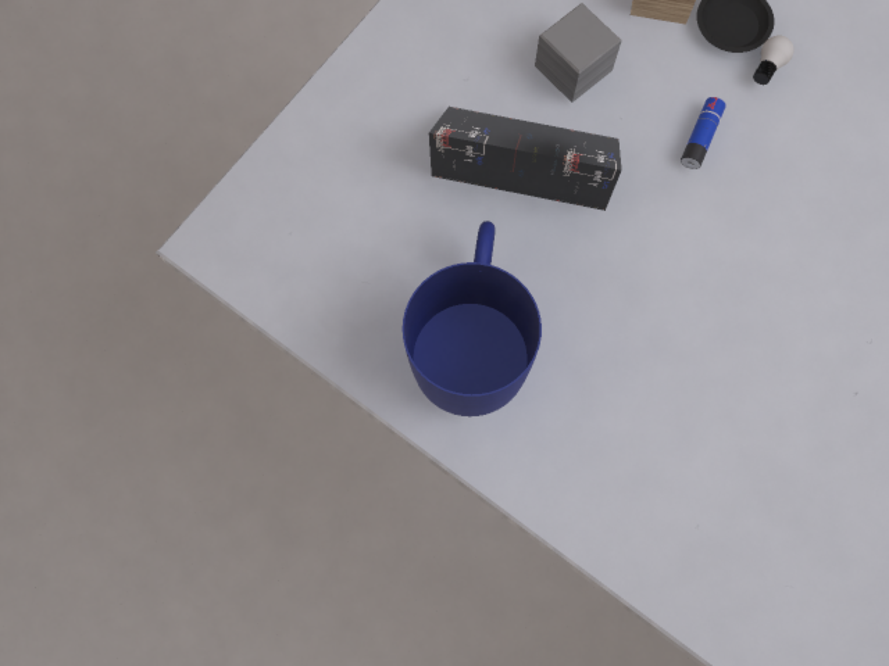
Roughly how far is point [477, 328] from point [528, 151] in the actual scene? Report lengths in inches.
4.6 inches
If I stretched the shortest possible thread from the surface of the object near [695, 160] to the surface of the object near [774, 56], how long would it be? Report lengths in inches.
1.2 inches
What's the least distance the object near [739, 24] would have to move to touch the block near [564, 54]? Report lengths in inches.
2.7 inches
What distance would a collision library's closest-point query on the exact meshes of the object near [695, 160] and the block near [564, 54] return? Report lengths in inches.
2.7 inches
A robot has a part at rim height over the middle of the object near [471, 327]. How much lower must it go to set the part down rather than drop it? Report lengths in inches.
2.8 inches
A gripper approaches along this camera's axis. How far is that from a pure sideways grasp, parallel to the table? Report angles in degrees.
74 degrees
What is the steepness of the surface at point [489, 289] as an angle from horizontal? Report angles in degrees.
89 degrees
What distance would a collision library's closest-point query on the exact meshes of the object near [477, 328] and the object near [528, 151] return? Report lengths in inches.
1.7 inches
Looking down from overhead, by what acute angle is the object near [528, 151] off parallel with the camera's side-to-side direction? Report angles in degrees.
13 degrees
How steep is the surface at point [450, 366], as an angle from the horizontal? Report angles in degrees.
0 degrees
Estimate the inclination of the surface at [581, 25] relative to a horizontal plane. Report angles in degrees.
0 degrees
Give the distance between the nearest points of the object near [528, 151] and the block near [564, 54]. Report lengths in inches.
0.8 inches
